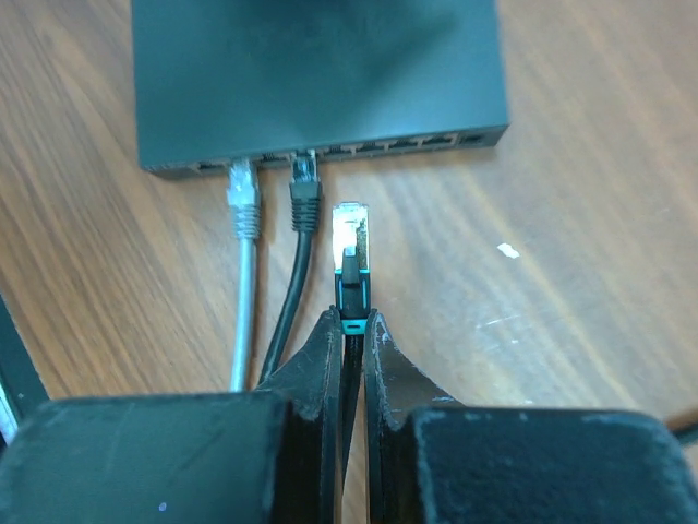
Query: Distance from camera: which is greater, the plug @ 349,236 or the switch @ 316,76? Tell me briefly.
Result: Farther: the switch
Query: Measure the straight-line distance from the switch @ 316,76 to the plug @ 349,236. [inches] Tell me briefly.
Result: Around 3.2 in, point to point.
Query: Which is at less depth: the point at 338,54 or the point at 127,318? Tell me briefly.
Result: That's the point at 338,54.
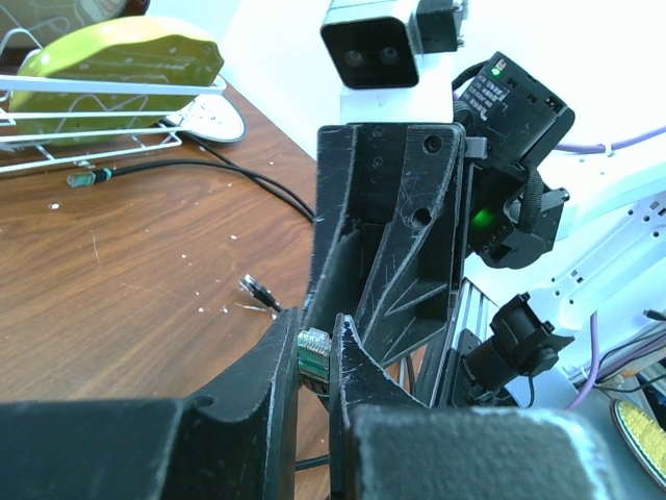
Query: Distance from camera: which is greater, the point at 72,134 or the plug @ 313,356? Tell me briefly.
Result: Farther: the point at 72,134
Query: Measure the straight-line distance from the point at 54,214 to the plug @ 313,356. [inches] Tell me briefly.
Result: Around 13.5 in, point to point.
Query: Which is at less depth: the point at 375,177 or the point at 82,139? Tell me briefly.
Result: That's the point at 375,177.
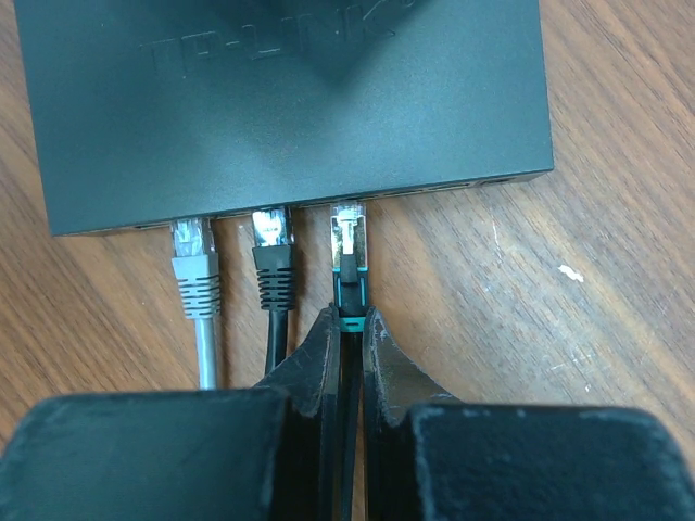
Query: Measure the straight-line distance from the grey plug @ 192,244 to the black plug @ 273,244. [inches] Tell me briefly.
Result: Around 1.1 in, point to point.
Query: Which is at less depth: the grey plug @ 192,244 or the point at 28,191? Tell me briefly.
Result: That's the grey plug @ 192,244.
